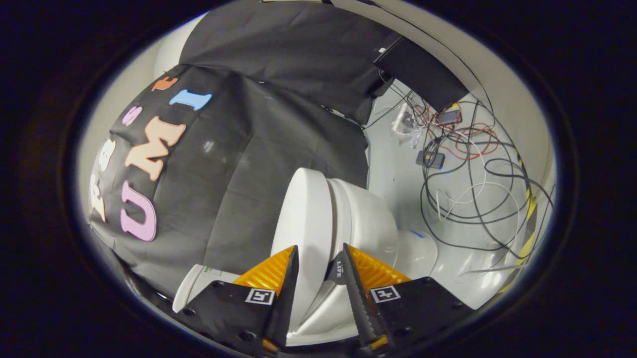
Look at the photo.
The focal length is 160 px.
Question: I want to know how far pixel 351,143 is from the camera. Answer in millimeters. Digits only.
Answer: 1002

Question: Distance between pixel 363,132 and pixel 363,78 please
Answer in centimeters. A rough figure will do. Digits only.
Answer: 47

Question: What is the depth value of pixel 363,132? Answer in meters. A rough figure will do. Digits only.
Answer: 1.07

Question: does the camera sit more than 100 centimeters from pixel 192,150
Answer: no

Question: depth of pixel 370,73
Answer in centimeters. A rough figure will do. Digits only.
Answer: 84

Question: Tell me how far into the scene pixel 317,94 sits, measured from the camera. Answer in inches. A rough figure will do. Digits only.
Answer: 37

